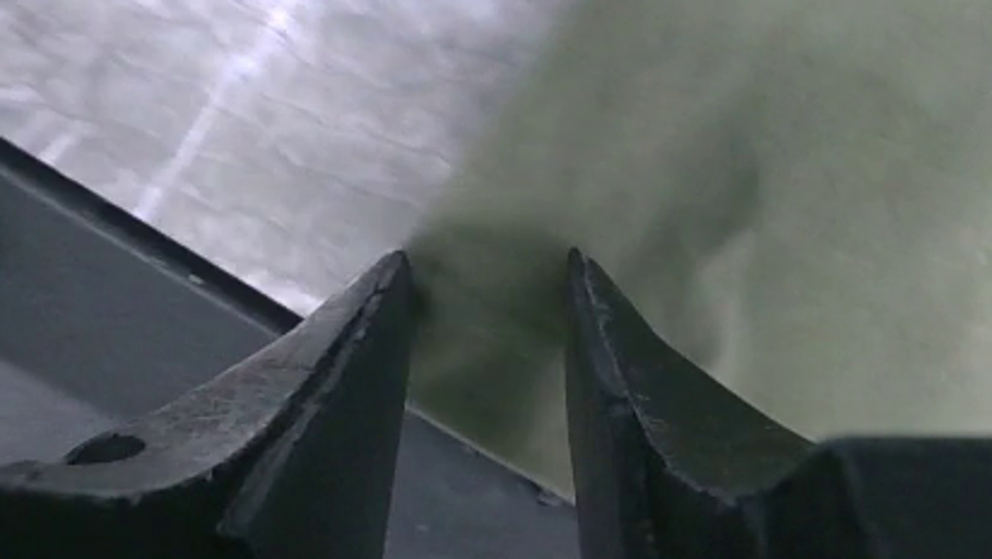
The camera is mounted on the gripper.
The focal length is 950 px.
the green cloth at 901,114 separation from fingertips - 0.07 meters
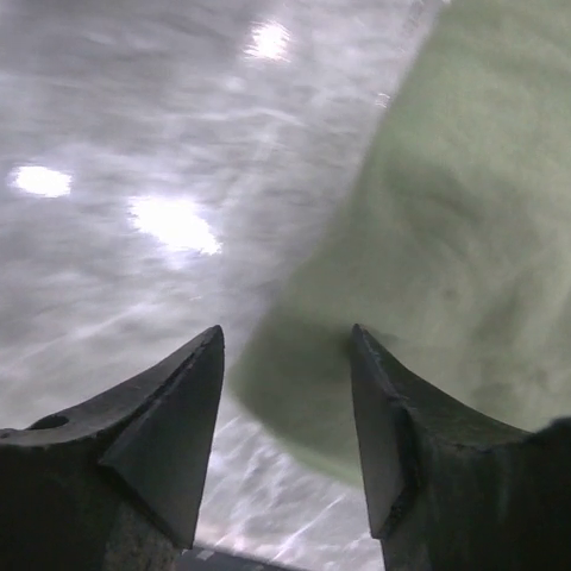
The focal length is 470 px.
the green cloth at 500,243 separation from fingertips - 0.09 meters
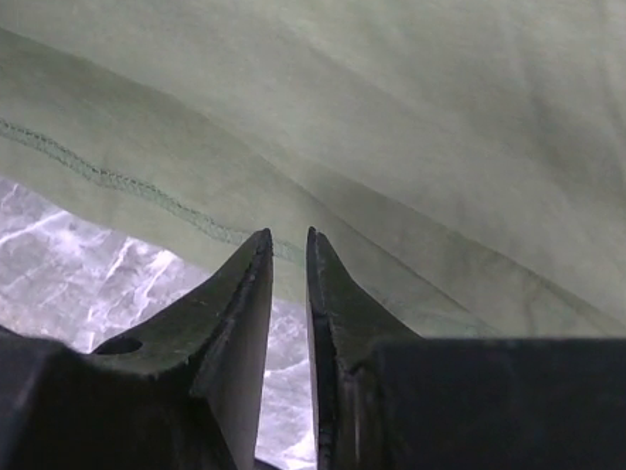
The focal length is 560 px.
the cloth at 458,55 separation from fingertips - 0.07 meters
